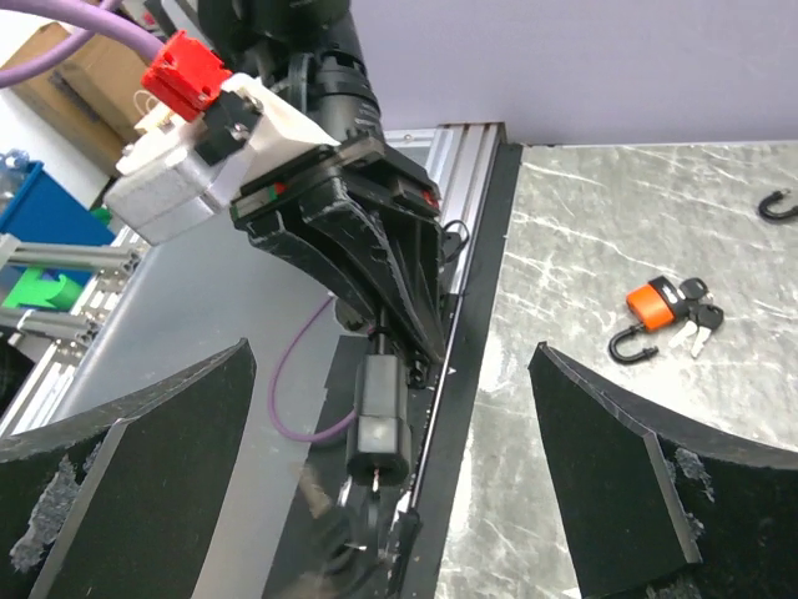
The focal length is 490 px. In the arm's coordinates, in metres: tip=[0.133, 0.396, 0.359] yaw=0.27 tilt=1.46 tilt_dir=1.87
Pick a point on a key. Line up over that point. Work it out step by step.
Key: at (711, 317)
Going straight down, the gripper lands at: (505, 529)
Offset right in the picture ≈ 0.215 m
Offset up in the picture ≈ 0.176 m
Picture right, in the arm's axes = (cos(yaw), sin(yaw)) = (cos(0.27), sin(0.27)) = (0.964, 0.267)
Picture up, in the arm's axes = (-sin(yaw), cos(yaw)) = (-0.267, 0.964)
Move = offset right × picture right + offset up × picture up = 0.215 × (0.964, 0.267) + 0.176 × (-0.267, 0.964) = (0.160, 0.227) m
Goal = tip + move = (0.133, 0.396) + (0.160, 0.227) = (0.293, 0.623) m
Length of the move = √(0.160² + 0.227²) = 0.278 m
Lined up before moving (within 0.02 m)? 0.278 ≥ 0.02, so no
